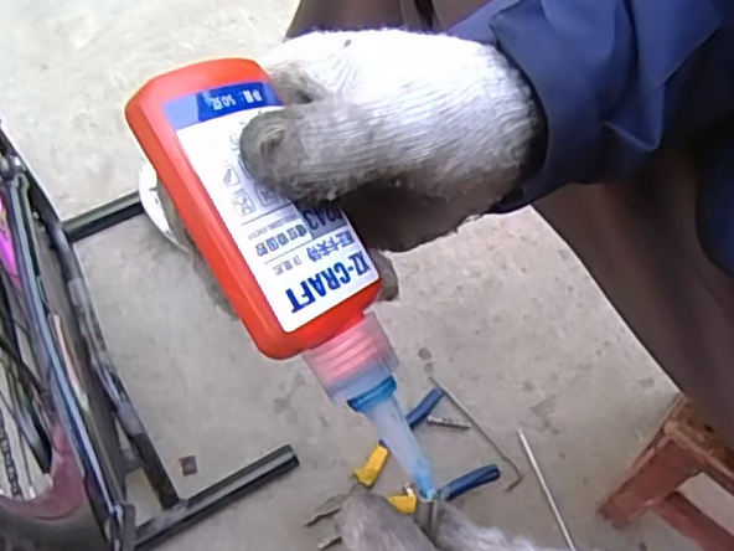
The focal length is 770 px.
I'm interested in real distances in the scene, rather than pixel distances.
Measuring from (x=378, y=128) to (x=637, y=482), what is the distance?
1.702 feet

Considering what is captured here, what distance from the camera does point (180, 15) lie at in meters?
1.034

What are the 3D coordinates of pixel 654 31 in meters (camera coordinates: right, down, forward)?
(0.119, -0.101, 0.320)

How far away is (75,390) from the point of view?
51.0 cm

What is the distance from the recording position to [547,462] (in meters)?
0.788

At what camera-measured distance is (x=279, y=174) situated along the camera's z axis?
0.223 metres

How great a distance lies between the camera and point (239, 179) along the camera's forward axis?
0.230 m

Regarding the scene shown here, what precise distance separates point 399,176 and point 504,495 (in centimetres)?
58.6

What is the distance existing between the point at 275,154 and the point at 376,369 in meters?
0.073

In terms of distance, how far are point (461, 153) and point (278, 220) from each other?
7.1cm

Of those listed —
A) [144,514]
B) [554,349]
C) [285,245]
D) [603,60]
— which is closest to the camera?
[285,245]

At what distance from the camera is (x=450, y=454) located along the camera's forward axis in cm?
78.6

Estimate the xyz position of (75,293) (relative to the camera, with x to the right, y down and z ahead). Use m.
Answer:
(-0.310, 0.019, 0.818)

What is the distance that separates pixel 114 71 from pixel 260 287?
0.879 meters

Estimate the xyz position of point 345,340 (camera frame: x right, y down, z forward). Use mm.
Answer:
(-7, 20, 238)

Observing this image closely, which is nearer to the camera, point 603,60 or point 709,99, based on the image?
point 603,60

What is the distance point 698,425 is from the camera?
0.542 m

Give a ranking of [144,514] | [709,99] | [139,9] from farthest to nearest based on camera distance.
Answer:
[139,9], [144,514], [709,99]

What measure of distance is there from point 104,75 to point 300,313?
2.903 feet

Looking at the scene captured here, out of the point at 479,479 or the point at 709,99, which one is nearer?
the point at 709,99

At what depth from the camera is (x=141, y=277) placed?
0.898 meters

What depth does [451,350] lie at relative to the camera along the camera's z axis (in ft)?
2.779

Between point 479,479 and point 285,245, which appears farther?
point 479,479
